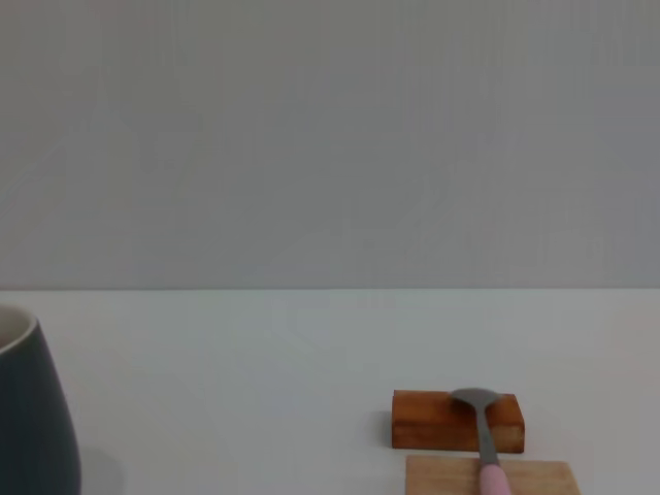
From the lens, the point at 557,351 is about 0.394 m away.
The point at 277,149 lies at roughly 0.479 m from the camera.
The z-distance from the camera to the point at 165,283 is 0.522 m.
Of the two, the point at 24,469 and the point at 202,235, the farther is the point at 202,235.
